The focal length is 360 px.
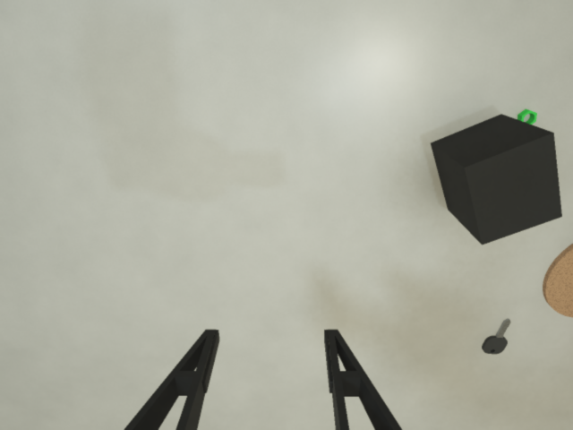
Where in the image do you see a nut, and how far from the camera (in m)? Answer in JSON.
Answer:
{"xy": [531, 118], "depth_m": 0.238}

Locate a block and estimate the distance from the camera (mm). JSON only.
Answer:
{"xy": [499, 176], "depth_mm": 203}

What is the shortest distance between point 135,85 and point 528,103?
254mm

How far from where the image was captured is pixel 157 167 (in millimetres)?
250

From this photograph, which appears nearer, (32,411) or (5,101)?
(5,101)

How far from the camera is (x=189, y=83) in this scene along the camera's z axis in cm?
22.6

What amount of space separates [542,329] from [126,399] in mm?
402

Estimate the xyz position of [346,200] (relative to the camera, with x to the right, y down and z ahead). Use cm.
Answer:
(4.5, -1.1, 26.4)

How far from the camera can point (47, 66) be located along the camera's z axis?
0.22 metres

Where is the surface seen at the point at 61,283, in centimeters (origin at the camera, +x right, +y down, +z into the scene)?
(-18.4, 5.6, 29.3)

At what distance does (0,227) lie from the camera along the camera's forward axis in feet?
0.88

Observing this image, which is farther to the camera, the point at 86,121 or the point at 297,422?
the point at 297,422

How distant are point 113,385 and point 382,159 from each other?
1.075 ft

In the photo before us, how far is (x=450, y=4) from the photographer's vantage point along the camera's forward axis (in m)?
0.21

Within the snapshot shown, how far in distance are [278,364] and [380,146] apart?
22.2 cm

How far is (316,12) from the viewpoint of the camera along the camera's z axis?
0.21m

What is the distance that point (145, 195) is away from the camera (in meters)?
0.26

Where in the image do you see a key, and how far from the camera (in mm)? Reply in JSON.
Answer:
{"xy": [496, 340], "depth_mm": 328}

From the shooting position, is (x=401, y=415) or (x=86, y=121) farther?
(x=401, y=415)

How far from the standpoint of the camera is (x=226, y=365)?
33.9 centimetres
